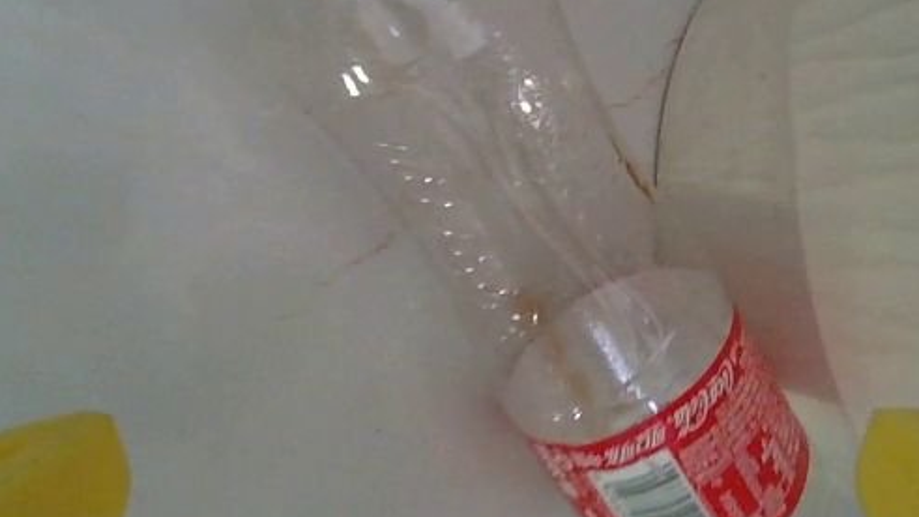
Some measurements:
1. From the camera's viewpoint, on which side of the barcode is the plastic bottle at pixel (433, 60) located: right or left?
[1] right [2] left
[2] left
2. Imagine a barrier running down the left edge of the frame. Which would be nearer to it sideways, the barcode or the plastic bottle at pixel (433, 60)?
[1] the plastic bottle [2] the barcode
[1] the plastic bottle
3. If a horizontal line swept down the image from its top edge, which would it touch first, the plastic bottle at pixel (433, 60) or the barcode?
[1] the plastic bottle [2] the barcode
[1] the plastic bottle
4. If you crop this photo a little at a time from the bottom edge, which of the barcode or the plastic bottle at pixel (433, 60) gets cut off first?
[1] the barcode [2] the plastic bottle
[1] the barcode
